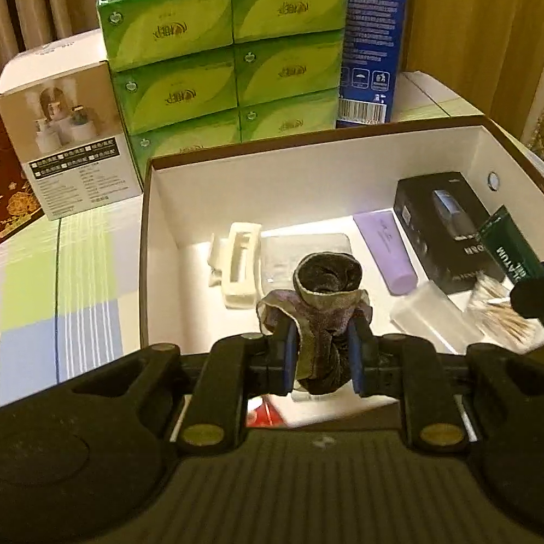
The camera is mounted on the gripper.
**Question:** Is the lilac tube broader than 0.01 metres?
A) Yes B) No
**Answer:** A

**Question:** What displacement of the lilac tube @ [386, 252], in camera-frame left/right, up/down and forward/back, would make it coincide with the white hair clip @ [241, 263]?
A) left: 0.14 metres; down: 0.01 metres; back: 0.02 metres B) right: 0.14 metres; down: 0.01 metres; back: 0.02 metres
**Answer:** A

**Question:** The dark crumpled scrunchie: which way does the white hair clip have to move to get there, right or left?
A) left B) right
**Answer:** B

